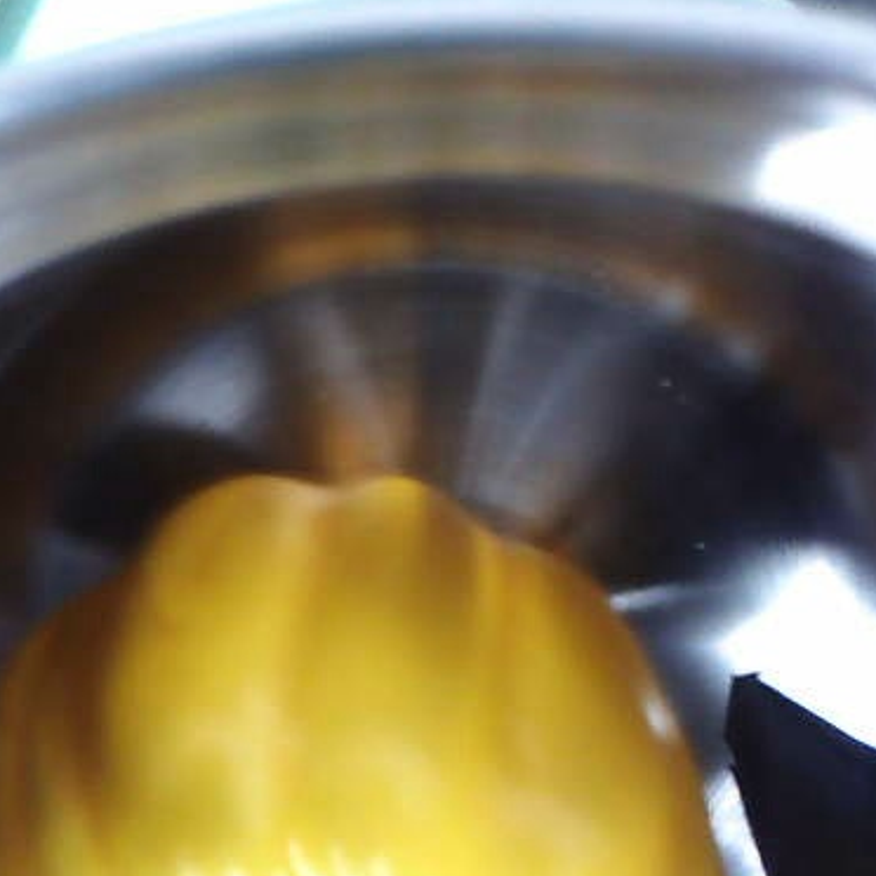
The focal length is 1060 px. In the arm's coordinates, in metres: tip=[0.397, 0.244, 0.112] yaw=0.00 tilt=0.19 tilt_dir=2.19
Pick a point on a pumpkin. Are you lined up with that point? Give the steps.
Pumpkin: pixel (352, 768)
Where the gripper would land: (354, 713)
Error right in the picture ~ 0.003 m
Error up in the picture ~ 0.008 m, ignoring height (the point only appears below the landing spot because of the viewpoint)
Picture right, in the arm's axes = (cos(yaw), sin(yaw)) = (cos(0.00), sin(0.00)) = (1.000, 0.000)
Picture up, in the arm's axes = (-sin(yaw), cos(yaw)) = (0.000, 1.000)
Move = error right * picture right + error up * picture up = 0.003 * (1.000, 0.000) + 0.008 * (0.000, 1.000) = (0.003, 0.008) m
Goal = tip + move = (0.397, 0.244) + (0.003, 0.008) = (0.400, 0.252) m
Distance to move = sqrt(0.003**2 + 0.008**2) = 0.009 m
Lined up (within 0.02 m)? 0.009 < 0.02, so yes
